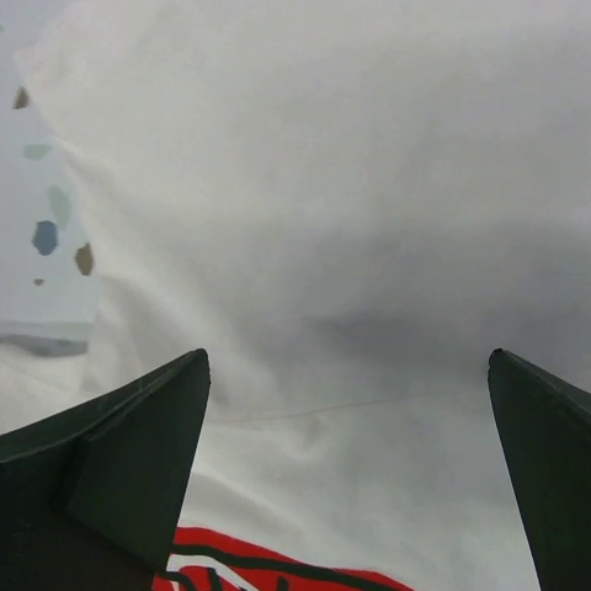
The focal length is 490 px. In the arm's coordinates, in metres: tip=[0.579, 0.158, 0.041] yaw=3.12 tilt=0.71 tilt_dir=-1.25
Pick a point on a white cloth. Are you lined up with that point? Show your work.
White cloth: pixel (357, 196)
Going straight down, the gripper lands at: (365, 341)
Offset right in the image ≈ -0.002 m
Offset up in the image ≈ 0.049 m
Image right, in the arm's axes = (cos(yaw), sin(yaw)) = (cos(3.12), sin(3.12)) = (-1.000, 0.022)
Image up, in the arm's axes = (-sin(yaw), cos(yaw)) = (-0.022, -1.000)
Move = offset right * image right + offset up * image up = -0.002 * (-1.000, 0.022) + 0.049 * (-0.022, -1.000) = (0.001, -0.049) m
New position = tip + move = (0.579, 0.158) + (0.001, -0.049) = (0.580, 0.109) m
Distance to move = sqrt(0.001^2 + (-0.049)^2) = 0.049 m
Lined up (within 0.02 m)? 0.049 >= 0.02, so no
